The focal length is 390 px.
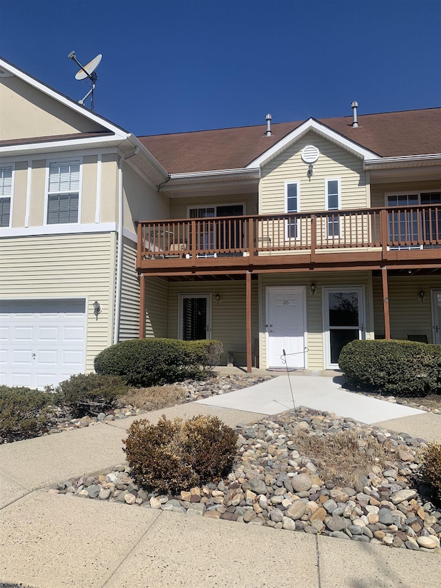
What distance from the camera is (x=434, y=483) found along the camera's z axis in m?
3.10

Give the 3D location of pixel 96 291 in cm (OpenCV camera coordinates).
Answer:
(-311, -5, 963)

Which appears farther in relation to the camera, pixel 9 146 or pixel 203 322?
pixel 203 322

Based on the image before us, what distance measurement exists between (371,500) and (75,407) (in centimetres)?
463

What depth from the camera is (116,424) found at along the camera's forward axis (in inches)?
214

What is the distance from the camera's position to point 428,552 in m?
2.56

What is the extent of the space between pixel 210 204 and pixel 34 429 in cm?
936

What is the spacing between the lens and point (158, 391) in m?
7.38

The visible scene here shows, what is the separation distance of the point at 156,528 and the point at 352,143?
10732 millimetres

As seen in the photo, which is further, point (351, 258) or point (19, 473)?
point (351, 258)

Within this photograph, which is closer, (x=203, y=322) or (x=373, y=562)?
(x=373, y=562)

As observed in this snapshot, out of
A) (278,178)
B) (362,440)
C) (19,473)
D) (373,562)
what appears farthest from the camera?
(278,178)

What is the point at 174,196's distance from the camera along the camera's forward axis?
13.0 metres

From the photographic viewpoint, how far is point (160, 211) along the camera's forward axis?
41.0ft

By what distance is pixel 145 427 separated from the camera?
13.1 ft

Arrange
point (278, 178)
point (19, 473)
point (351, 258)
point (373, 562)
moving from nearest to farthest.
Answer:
1. point (373, 562)
2. point (19, 473)
3. point (351, 258)
4. point (278, 178)

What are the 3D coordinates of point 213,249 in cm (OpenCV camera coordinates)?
(-17, -115, 1002)

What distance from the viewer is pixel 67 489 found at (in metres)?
3.48

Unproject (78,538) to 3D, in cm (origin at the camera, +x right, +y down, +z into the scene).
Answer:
(-98, 168, 265)

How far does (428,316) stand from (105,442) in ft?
32.9

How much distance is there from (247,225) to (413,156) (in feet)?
16.0

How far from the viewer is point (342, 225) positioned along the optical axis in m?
10.6

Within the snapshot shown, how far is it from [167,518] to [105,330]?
698cm
